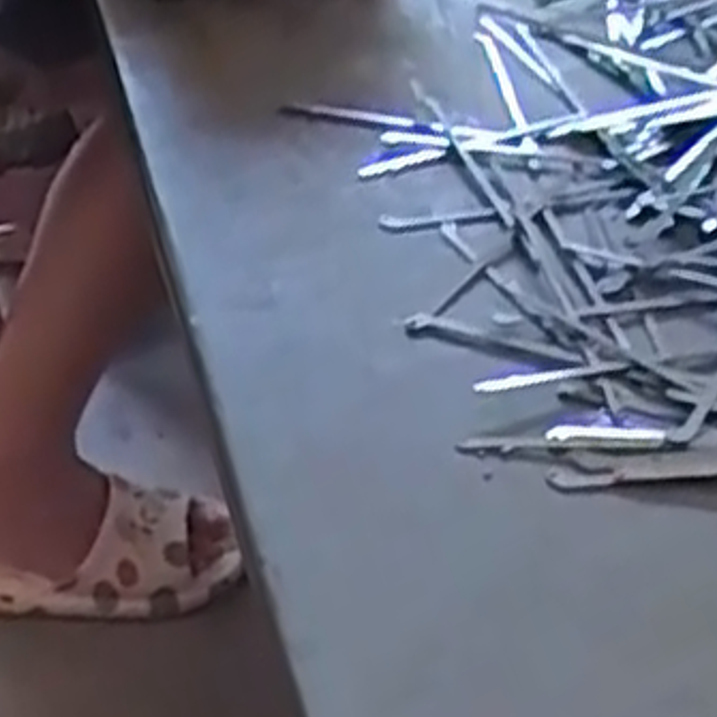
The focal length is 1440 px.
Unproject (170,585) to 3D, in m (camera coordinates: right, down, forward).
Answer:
(-0.136, 0.164, 1.038)

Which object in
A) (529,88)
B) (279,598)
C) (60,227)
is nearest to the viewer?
(279,598)

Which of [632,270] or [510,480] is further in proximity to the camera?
[632,270]

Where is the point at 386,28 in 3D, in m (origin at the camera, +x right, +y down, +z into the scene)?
(0.013, -0.155, 0.677)

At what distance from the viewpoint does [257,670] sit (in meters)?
0.96

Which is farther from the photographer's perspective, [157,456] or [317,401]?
[157,456]

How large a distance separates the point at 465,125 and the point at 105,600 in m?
0.52

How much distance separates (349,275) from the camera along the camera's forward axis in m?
0.55

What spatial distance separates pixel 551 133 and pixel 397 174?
78 mm

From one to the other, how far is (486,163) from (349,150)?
57mm

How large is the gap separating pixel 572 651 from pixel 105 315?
0.60 meters

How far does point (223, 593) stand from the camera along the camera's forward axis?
1.06 meters

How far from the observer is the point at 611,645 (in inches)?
17.21

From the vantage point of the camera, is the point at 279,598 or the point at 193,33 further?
the point at 193,33

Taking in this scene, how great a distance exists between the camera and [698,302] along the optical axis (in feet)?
1.82

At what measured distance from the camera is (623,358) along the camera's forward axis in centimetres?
52.6

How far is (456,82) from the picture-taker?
662 mm

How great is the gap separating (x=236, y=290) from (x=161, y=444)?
2.112 feet

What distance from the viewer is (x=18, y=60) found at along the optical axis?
86.3 cm

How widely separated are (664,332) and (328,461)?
0.14 meters

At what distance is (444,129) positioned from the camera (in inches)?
24.67

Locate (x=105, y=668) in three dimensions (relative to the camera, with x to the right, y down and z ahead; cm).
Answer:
(-17.5, 21.6, 99.4)

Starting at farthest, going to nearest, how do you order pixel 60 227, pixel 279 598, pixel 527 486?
pixel 60 227, pixel 527 486, pixel 279 598
